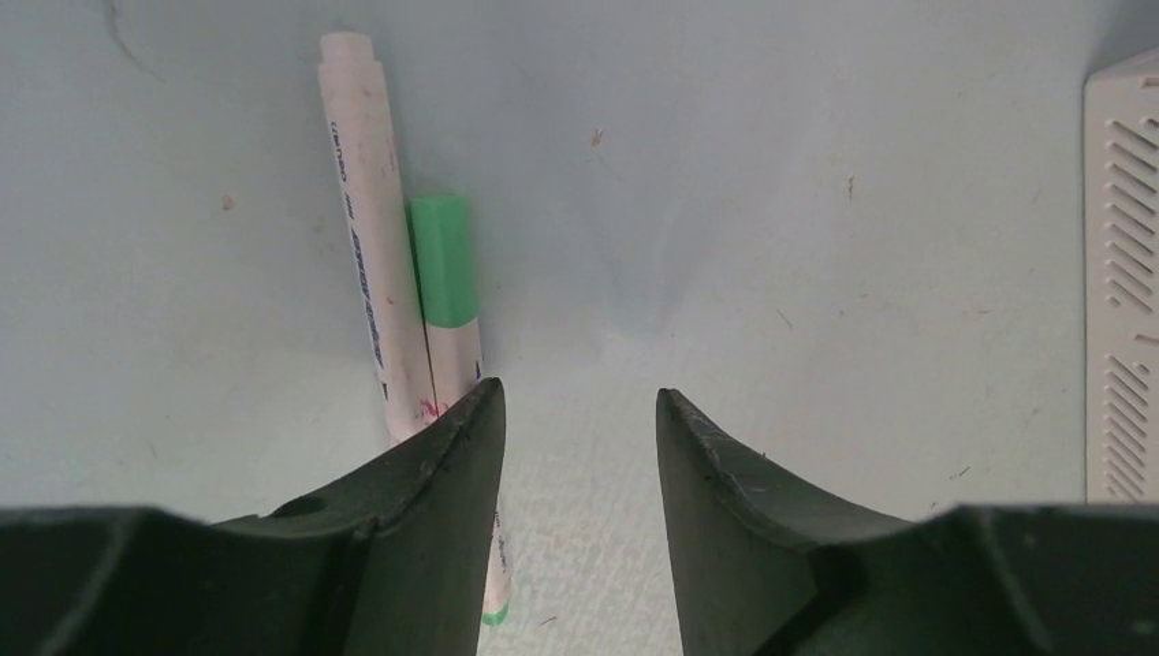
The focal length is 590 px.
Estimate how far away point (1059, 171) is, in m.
0.180
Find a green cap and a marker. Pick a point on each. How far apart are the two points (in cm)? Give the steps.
Green cap: at (440, 235), depth: about 13.4 cm
Marker: at (351, 78), depth: about 12.2 cm
Difference in the image plane: about 3.5 cm
Depth difference = 13.4 - 12.2 = 1.2 cm
Distance = sqrt(difference in the image plane^2 + depth difference^2) = sqrt(3.5^2 + 1.2^2) = 3.7 cm
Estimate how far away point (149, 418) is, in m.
0.140
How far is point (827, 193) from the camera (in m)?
0.163
